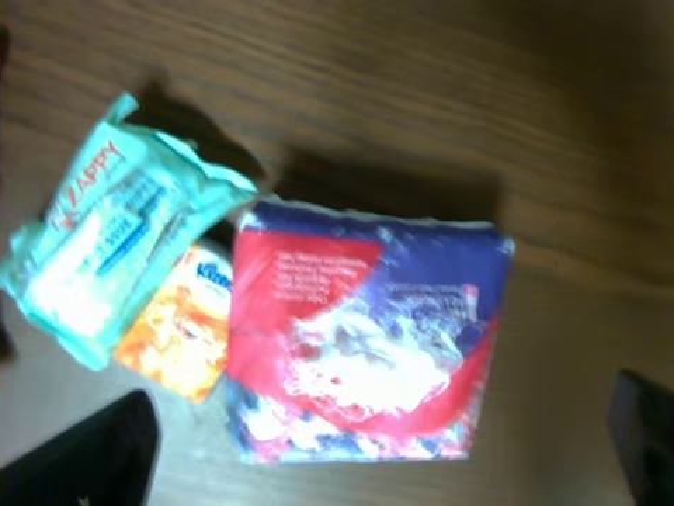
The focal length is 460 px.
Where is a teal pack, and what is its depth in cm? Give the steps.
Position in the image: (143, 196)
Edges: (41, 328), (188, 145)
Size in the image = sqrt((188 - 41)**2 + (328 - 145)**2) = 235 px
True size ~ 11.3 cm
Distance from the camera = focal length * true size / size in the image = 460 * 11.3 / 235 = 22.1 cm
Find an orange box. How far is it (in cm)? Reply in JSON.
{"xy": [172, 346], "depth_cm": 22.7}
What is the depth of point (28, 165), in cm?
22.7
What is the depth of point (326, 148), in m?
0.250
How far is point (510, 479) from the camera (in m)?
0.316
